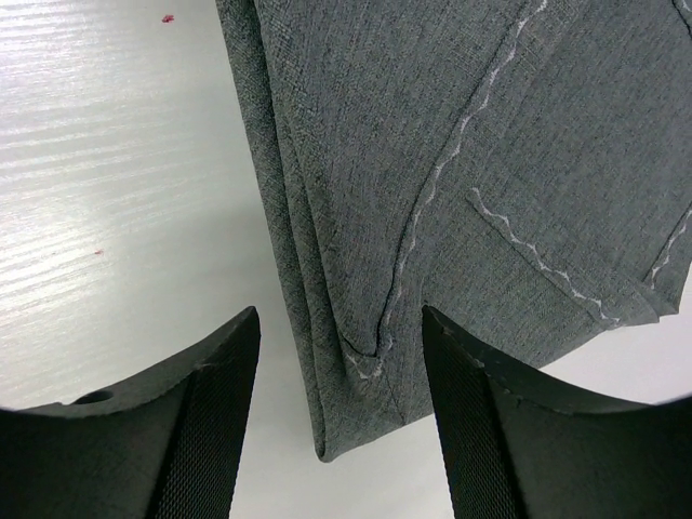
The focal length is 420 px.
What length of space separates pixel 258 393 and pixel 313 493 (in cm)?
7.1

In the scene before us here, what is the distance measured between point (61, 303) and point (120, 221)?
3.6 cm

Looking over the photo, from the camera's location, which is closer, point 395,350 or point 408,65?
point 408,65

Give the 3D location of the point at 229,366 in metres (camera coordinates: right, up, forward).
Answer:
(-0.028, -0.026, 0.104)

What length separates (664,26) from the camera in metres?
0.222

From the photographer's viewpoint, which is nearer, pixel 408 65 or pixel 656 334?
pixel 408 65

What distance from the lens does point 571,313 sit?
0.254 metres

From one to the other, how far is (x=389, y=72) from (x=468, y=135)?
1.90 inches

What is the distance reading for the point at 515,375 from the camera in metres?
0.082

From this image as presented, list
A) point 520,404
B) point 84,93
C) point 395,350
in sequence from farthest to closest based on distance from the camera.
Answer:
point 395,350 > point 84,93 > point 520,404

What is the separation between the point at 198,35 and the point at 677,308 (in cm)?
34.7

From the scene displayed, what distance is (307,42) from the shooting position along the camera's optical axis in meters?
0.146

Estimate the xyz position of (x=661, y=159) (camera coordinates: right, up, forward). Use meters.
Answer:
(0.190, 0.060, 0.250)

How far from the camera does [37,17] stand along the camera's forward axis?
0.405 ft

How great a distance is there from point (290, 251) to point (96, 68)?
8.8 cm

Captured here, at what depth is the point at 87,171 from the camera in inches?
5.46

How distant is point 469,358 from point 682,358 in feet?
1.109

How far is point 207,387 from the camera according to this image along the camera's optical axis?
8.9 centimetres

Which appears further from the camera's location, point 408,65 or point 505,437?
point 408,65

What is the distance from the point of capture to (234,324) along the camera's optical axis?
0.392ft

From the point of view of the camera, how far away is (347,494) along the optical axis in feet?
0.739

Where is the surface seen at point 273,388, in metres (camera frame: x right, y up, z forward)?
(-0.032, -0.057, 0.189)

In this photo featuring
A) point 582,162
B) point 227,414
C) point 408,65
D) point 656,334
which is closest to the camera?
point 227,414
